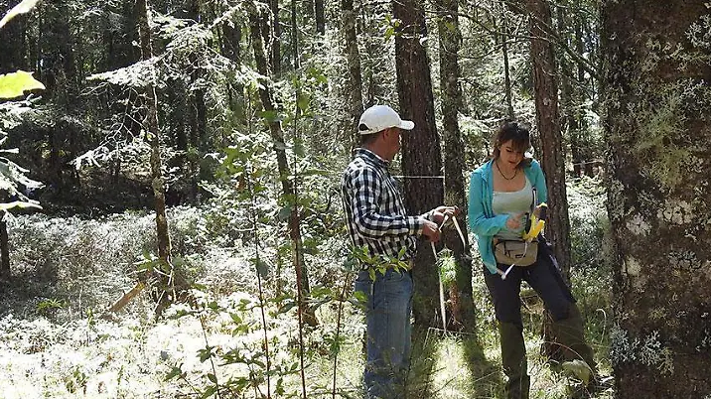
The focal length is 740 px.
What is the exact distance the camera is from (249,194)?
112 inches

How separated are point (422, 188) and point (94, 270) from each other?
15.2 meters

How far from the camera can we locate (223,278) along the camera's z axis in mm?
14131

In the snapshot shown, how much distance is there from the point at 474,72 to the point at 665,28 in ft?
41.9

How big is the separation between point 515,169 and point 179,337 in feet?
14.6

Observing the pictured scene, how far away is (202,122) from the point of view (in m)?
29.5

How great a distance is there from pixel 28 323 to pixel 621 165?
34.3 feet

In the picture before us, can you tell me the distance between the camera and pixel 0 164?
46.6 inches

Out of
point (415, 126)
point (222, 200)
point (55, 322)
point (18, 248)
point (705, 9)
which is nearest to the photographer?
point (705, 9)

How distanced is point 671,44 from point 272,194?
1.88 meters

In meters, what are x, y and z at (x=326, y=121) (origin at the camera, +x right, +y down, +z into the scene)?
(-0.50, -1.39, 13.27)

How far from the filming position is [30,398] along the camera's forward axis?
5.77m

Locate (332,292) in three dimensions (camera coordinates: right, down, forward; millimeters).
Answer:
(-93, 389, 3104)

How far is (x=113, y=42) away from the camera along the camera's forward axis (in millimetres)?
28756

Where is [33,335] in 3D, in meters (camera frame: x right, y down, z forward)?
(-3.95, 1.69, 9.48)

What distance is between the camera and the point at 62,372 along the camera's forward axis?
21.0 ft

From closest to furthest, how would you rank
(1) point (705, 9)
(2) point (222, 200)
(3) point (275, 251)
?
(1) point (705, 9) < (3) point (275, 251) < (2) point (222, 200)

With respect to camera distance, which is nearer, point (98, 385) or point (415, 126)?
point (98, 385)

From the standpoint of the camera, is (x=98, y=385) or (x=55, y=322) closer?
(x=98, y=385)

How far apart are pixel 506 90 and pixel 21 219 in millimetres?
15086

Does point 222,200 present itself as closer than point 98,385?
Yes

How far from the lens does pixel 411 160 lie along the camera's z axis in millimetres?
7568

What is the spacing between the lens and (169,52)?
11049 mm
